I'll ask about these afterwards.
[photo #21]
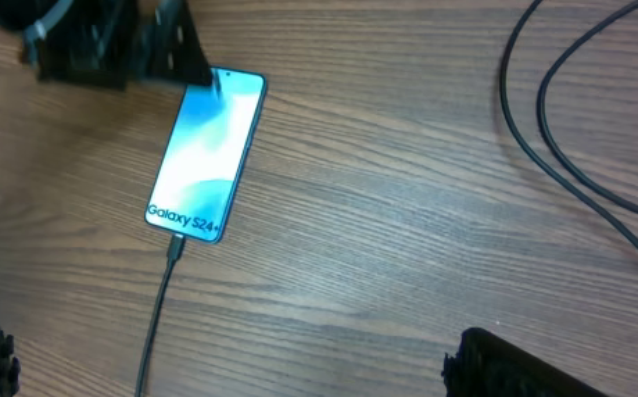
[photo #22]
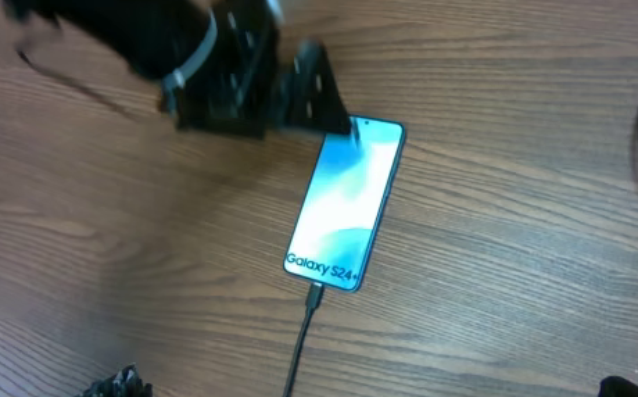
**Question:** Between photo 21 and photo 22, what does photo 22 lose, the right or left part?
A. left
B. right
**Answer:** B

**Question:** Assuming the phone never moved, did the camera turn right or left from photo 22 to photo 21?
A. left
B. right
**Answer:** B

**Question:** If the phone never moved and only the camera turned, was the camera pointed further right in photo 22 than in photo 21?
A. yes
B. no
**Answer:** B

